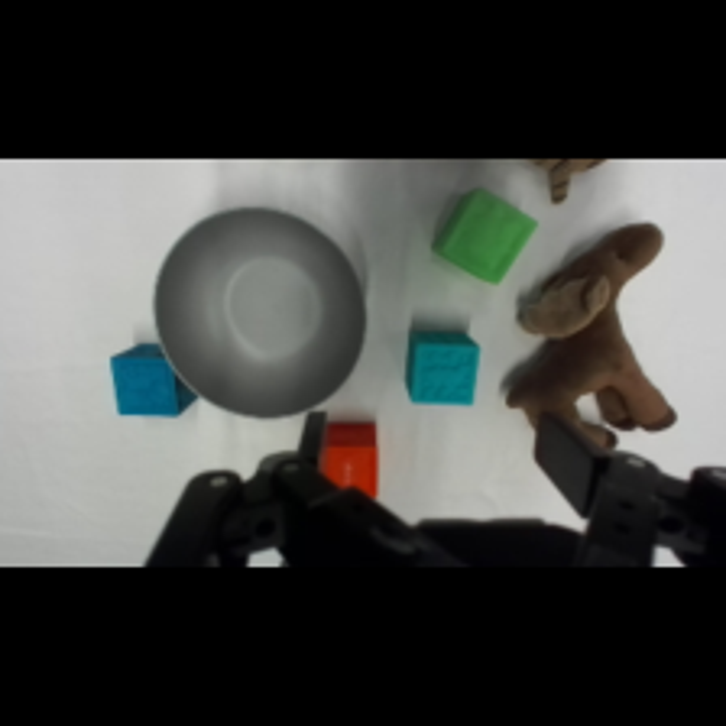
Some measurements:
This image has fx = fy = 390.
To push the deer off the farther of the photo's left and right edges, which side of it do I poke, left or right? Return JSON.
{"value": "right"}
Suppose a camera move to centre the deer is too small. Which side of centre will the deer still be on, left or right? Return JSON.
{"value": "right"}
